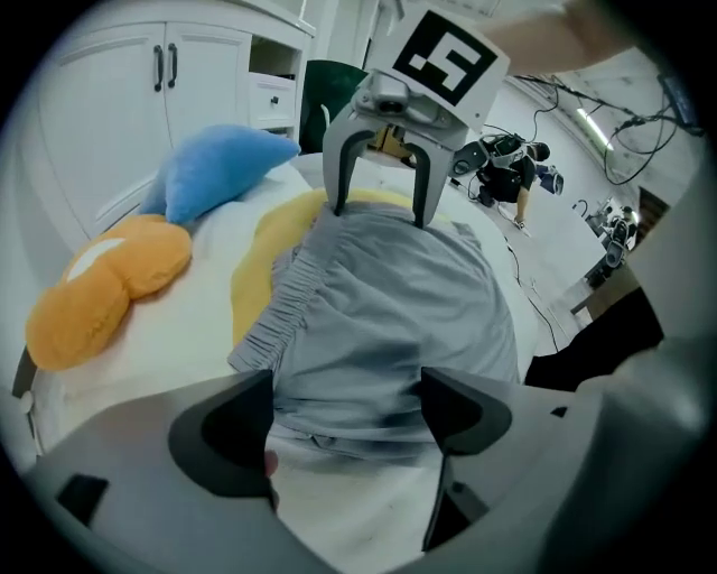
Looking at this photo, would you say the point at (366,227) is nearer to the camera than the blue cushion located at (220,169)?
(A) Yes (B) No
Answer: A
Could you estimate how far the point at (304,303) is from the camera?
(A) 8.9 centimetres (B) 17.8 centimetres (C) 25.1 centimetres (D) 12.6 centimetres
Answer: D
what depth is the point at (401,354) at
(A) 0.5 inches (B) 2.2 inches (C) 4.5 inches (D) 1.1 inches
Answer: C
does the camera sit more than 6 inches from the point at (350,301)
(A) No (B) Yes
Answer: A
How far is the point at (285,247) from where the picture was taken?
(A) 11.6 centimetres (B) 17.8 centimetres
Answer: B
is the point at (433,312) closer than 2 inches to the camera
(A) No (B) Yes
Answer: A
